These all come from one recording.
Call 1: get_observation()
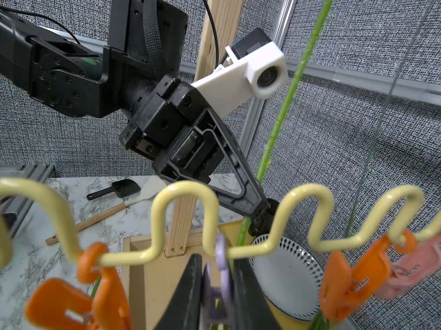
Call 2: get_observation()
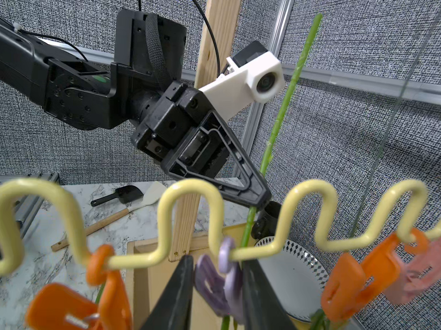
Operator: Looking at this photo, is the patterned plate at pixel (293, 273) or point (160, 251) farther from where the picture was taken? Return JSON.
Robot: {"result": "patterned plate at pixel (293, 273)"}
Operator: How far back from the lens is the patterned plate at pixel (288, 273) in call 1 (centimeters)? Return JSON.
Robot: {"result_cm": 50.4}
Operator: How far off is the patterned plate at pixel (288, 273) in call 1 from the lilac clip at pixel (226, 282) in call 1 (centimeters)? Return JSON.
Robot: {"result_cm": 50.8}
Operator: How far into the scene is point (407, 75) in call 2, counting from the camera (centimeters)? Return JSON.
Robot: {"result_cm": 39.1}
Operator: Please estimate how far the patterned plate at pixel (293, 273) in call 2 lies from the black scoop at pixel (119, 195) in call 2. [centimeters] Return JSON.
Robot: {"result_cm": 56.1}
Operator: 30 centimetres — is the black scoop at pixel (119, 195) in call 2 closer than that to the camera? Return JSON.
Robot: {"result": false}
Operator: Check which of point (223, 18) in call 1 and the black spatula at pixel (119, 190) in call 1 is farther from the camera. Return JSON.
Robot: {"result": "black spatula at pixel (119, 190) in call 1"}
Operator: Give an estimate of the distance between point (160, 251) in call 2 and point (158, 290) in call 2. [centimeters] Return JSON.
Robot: {"result_cm": 40.0}
